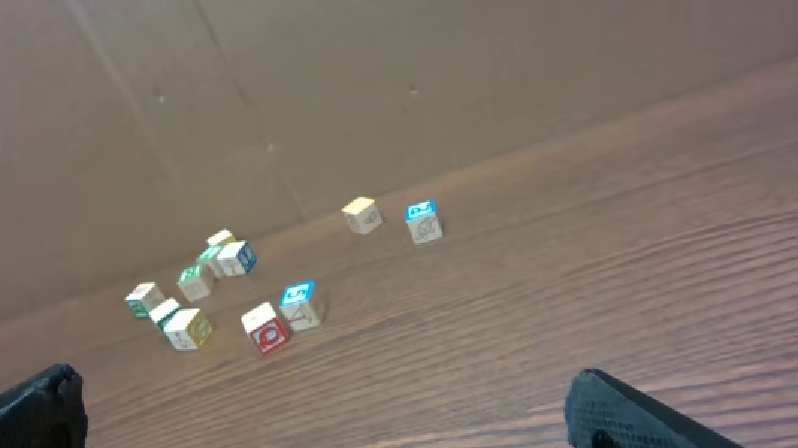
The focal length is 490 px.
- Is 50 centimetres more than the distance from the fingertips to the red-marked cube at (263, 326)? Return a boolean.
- true
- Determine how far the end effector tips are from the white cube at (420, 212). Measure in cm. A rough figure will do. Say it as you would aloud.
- thirty-nine centimetres
